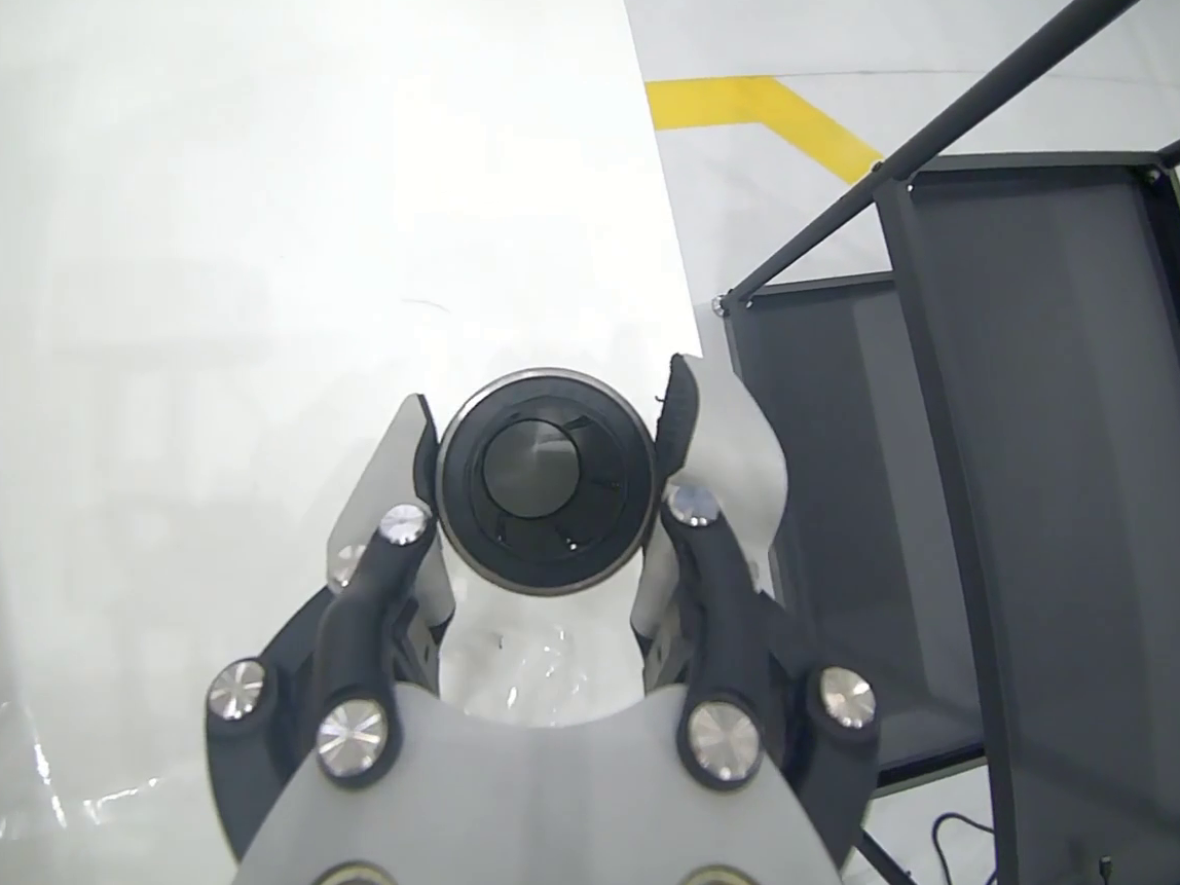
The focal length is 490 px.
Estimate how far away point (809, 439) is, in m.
0.769
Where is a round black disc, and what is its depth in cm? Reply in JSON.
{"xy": [544, 467], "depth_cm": 10.3}
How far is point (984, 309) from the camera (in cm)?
41.6
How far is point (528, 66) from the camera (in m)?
0.192
